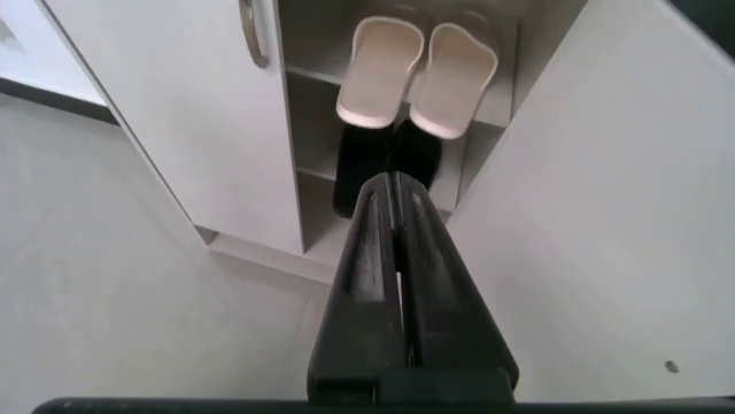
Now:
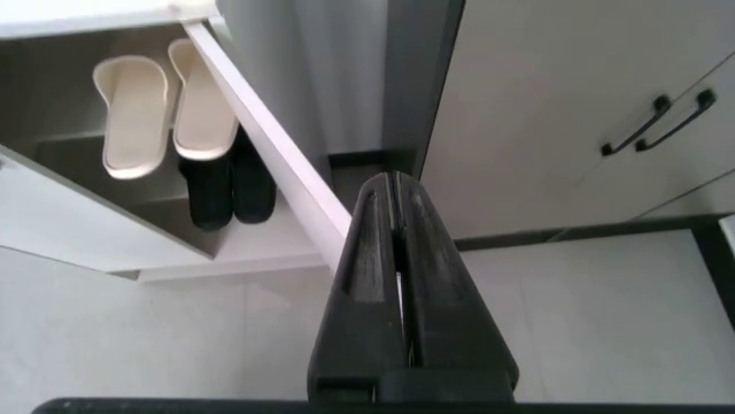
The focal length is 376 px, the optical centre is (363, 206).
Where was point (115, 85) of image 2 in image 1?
[362, 42]
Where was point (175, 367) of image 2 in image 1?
[208, 349]
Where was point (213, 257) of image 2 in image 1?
[306, 249]
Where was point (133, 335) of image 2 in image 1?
[181, 300]
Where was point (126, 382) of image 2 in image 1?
[155, 345]
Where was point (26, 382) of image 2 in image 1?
[63, 305]
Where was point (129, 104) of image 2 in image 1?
[374, 62]
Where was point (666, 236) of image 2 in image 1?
out of view
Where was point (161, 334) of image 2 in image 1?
[208, 309]
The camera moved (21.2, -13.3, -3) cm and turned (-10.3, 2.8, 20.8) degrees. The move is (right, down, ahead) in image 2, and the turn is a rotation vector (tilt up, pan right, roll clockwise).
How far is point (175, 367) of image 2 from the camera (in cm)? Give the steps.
Same point in image 1: (208, 349)
Lens distortion: small
Corrected for the turn = (208, 349) rotated by (10.3, -2.8, -20.8) degrees = (244, 325)
Parallax in x = 244 - 175 = 69 px
Pixels from centre = 244 - 363 = -119 px
Depth = (focal length × move right - pixels from centre × move ahead) / parallax = (376 × 21.2 - (-119) × (-3)) / 69 = (7971.2 - 357) / 69 = 7614.2 / 69 = 110.4 cm
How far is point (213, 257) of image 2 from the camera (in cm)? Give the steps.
Same point in image 1: (306, 249)
Lens distortion: small
Corrected for the turn = (306, 249) rotated by (10.3, -2.8, -20.8) degrees = (295, 203)
Parallax in x = 295 - 213 = 82 px
Pixels from centre = 295 - 363 = -68 px
Depth = (focal length × move right - pixels from centre × move ahead) / parallax = (376 × 21.2 - (-68) × (-3)) / 82 = (7971.2 - 204) / 82 = 7767.2 / 82 = 94.7 cm
